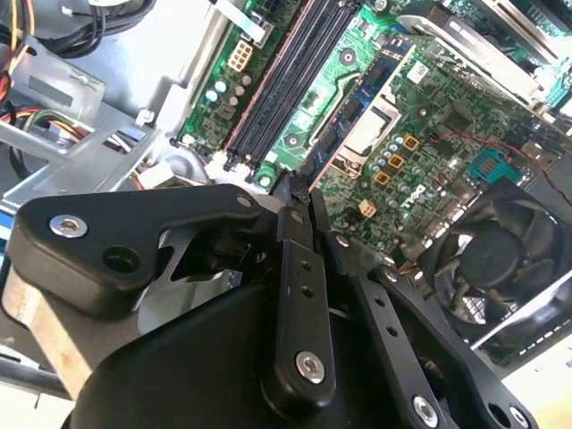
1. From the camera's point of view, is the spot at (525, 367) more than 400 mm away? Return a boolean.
False
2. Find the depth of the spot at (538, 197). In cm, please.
24.8 cm
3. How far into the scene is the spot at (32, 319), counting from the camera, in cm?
6.8 cm
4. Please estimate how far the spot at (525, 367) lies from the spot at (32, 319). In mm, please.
239 mm
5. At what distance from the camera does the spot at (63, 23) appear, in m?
0.253 m
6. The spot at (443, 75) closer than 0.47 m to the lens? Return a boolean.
True
